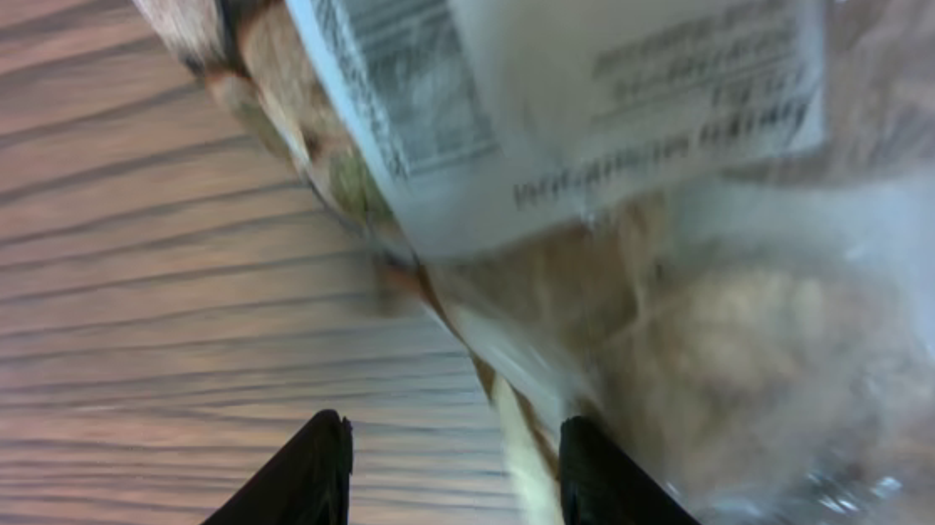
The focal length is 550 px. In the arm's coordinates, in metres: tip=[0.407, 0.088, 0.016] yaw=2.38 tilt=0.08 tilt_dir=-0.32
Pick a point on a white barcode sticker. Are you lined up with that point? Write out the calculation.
White barcode sticker: pixel (558, 76)
Spot straight below the gripper: (475, 367)
Offset right in the image ≈ 0.012 m
Offset up in the image ≈ 0.058 m
Image right, in the arm's axes = (cos(yaw), sin(yaw)) = (cos(2.38), sin(2.38)) = (-0.724, 0.690)
Image up, in the arm's axes = (-sin(yaw), cos(yaw)) = (-0.690, -0.724)
Move = offset right · image right + offset up · image up = 0.012 · (-0.724, 0.690) + 0.058 · (-0.690, -0.724) = (-0.049, -0.034) m
New position = tip + move = (0.407, 0.088) + (-0.049, -0.034) = (0.358, 0.054) m
Length of the move = √((-0.049)² + (-0.034)²) = 0.060 m
Lined up (within 0.02 m)? 0.060 ≥ 0.02, so no
